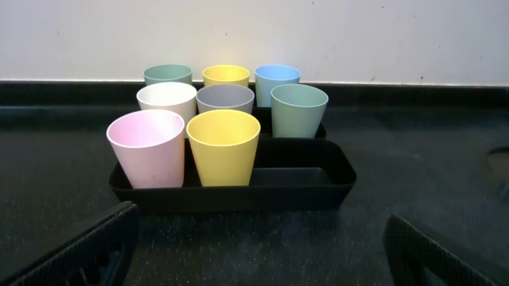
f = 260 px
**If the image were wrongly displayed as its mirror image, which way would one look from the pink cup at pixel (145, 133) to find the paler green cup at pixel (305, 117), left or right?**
Left

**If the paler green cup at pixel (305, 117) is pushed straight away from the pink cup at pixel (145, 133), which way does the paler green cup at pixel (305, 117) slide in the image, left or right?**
Right

